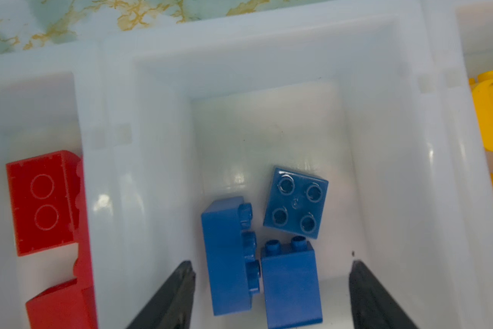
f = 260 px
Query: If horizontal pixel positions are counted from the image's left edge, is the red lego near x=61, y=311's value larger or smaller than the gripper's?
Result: smaller
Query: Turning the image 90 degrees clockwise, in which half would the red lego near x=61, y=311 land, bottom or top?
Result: top
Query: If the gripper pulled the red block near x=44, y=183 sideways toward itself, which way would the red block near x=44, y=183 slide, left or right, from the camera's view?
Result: right
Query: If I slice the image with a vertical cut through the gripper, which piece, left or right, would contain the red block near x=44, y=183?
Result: left
